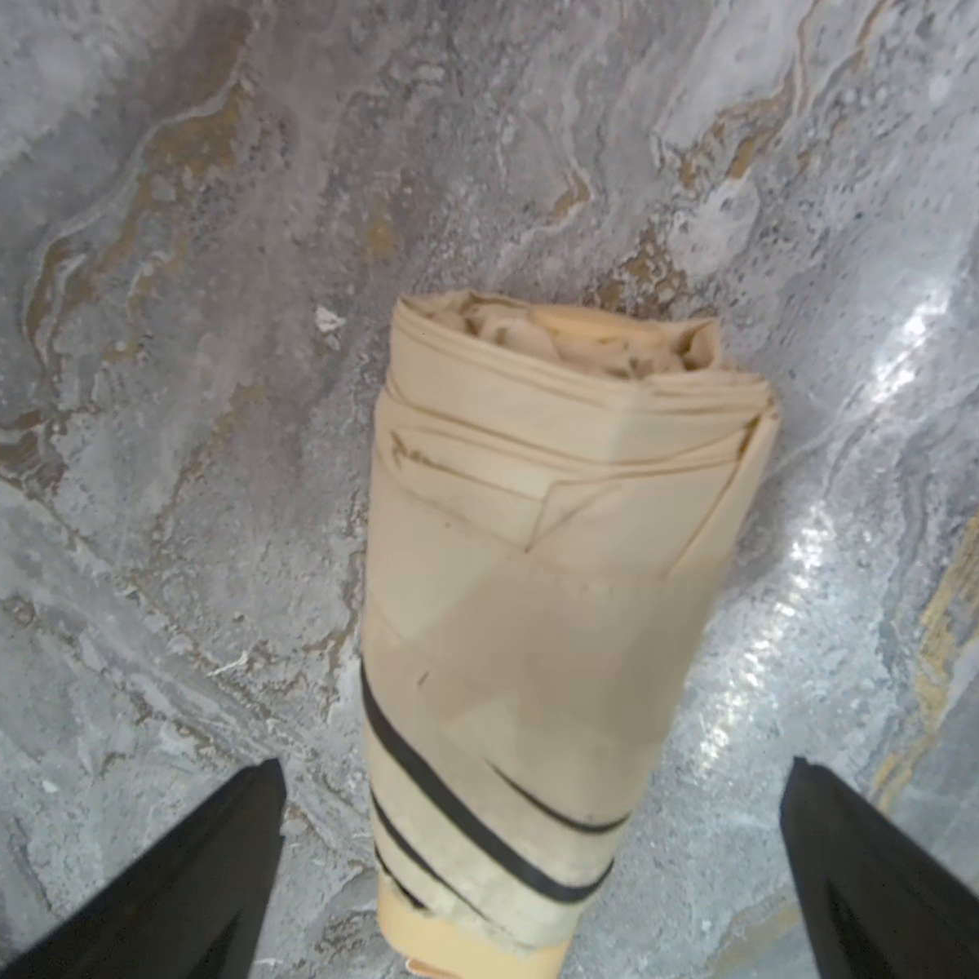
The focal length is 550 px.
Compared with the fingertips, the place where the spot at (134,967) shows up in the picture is lower.
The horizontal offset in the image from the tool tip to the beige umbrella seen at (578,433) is 5 millimetres to the right.
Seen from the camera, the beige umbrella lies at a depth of 75 millimetres.
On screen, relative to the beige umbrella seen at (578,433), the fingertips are lower.
